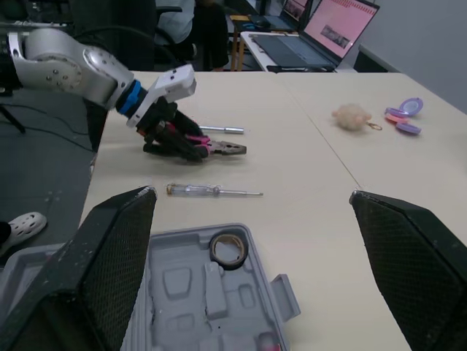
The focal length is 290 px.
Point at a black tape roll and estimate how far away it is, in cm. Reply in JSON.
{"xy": [226, 238], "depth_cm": 32.3}
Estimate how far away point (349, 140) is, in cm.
52.5
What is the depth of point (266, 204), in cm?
38.5
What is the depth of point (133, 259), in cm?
7.9
